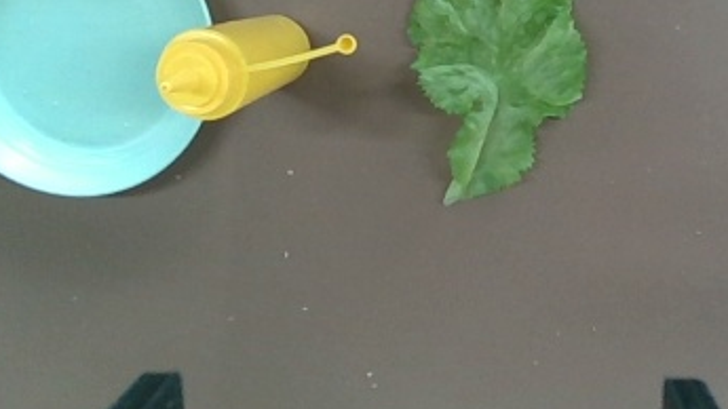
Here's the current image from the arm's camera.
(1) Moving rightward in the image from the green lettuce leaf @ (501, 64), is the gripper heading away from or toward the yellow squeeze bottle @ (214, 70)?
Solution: Away from
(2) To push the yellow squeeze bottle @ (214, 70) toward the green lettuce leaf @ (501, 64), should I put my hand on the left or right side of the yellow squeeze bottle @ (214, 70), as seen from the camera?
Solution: Left
